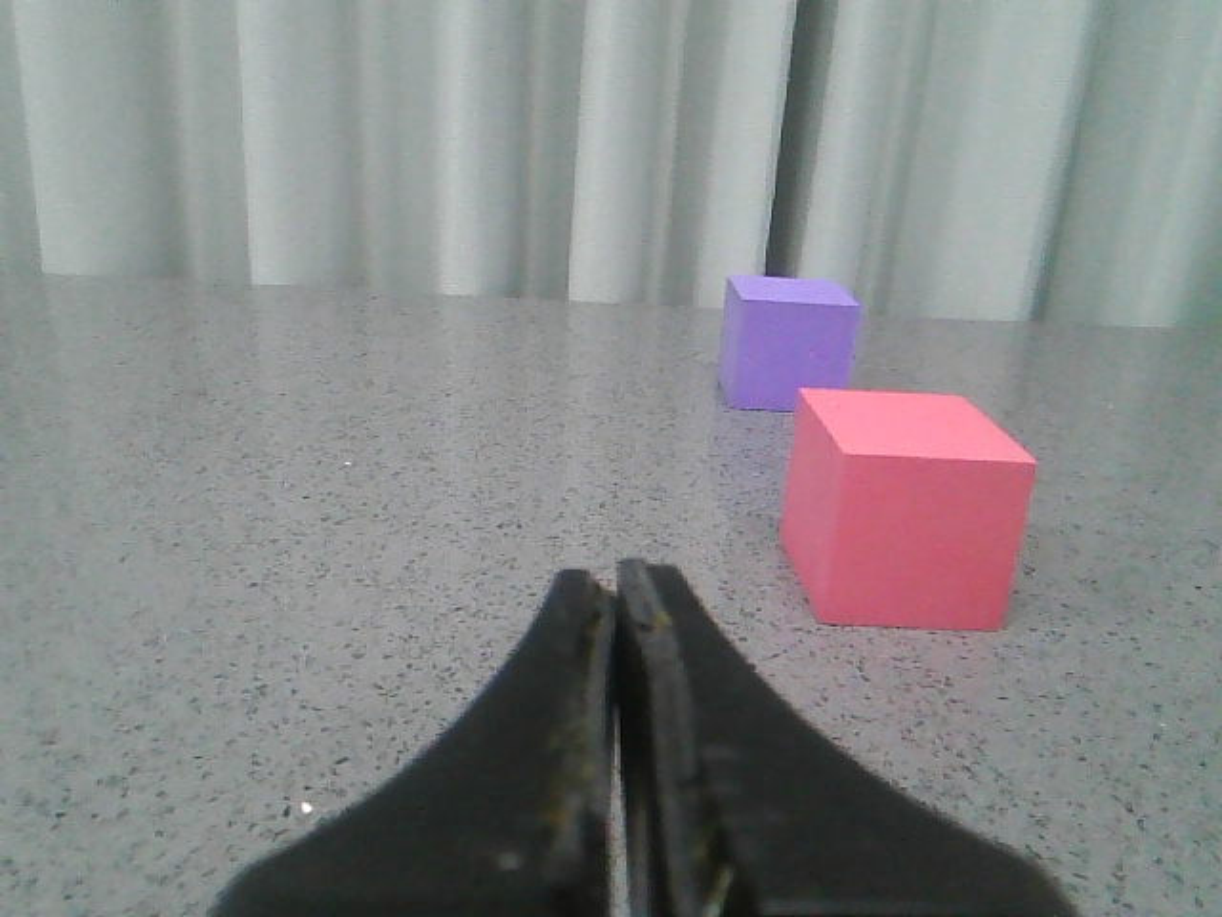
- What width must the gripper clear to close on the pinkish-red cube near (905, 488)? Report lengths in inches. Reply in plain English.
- A gripper closing on the pinkish-red cube near (905, 488) needs an opening of about 3.2 inches.
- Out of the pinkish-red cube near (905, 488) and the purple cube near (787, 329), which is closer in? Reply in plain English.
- Looking at the pinkish-red cube near (905, 488) and the purple cube near (787, 329), what sits nearer the lens is the pinkish-red cube.
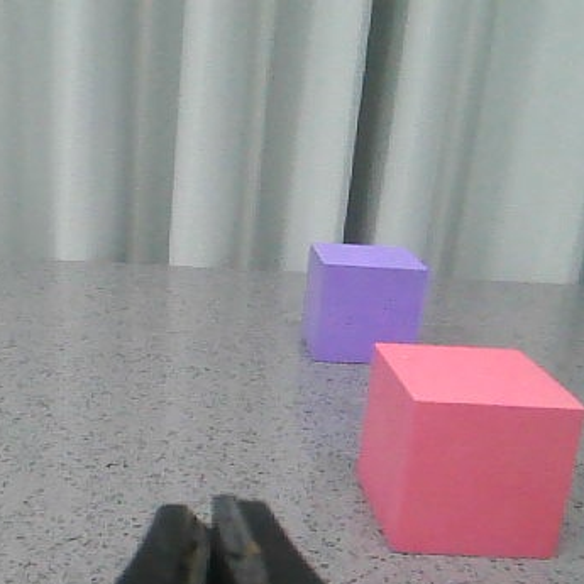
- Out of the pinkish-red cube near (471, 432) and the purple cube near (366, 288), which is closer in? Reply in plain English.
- Looking at the pinkish-red cube near (471, 432) and the purple cube near (366, 288), what sits nearer the lens is the pinkish-red cube.
